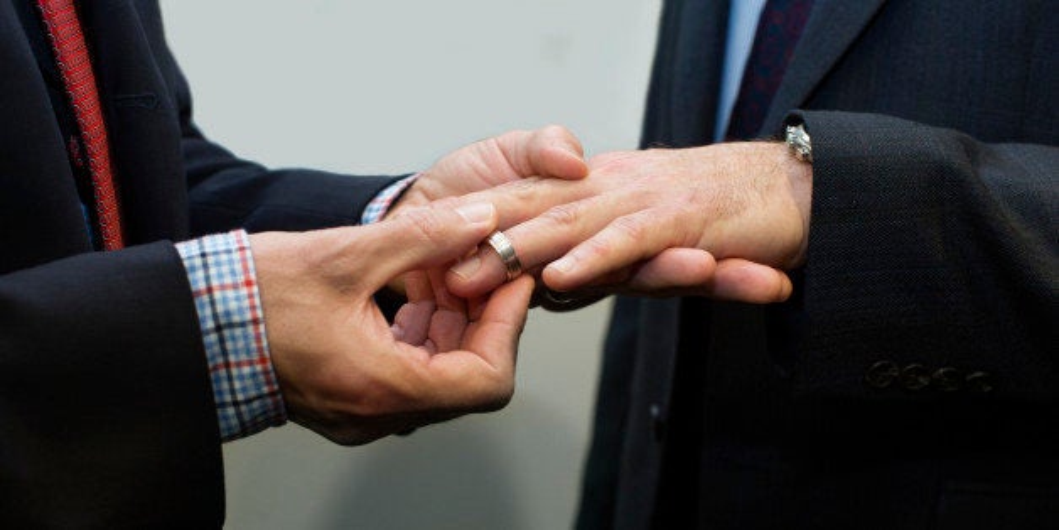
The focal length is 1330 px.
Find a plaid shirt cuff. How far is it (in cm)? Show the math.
Position in the image: (233, 333)
Opposite edges: (213, 235), (253, 432)
Size in pixels = sqrt((253 - 213)**2 + (432 - 235)**2) = 201 px
Real size ~ 9.0 cm
Distance from the camera = focal length * real size / size in pixels = 1330 * 9.0 / 201 = 59.6 cm
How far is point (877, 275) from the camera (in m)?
0.652
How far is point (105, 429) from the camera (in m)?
0.556
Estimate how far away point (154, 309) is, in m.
0.560
